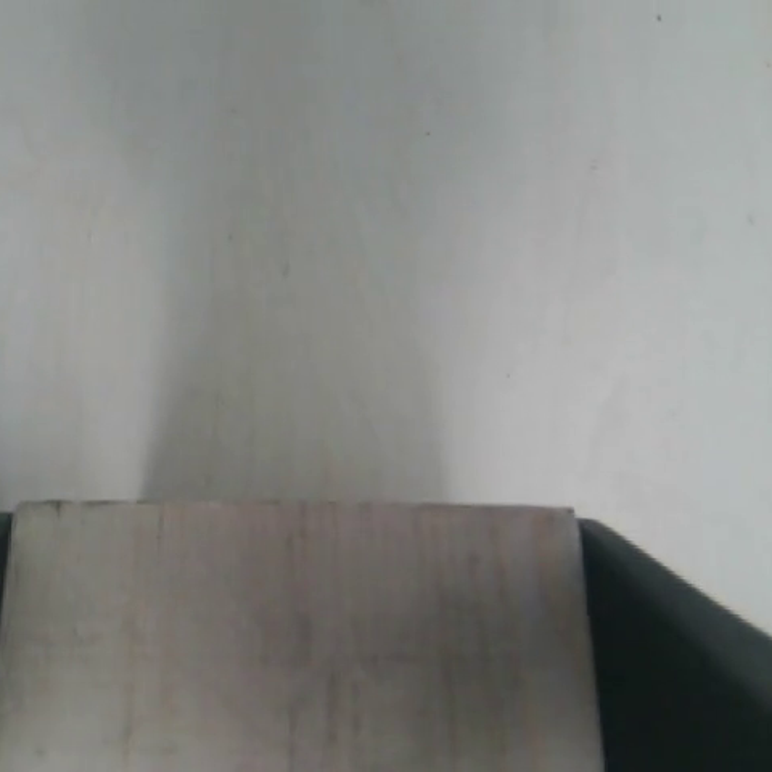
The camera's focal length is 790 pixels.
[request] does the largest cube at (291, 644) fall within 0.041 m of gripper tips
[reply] yep
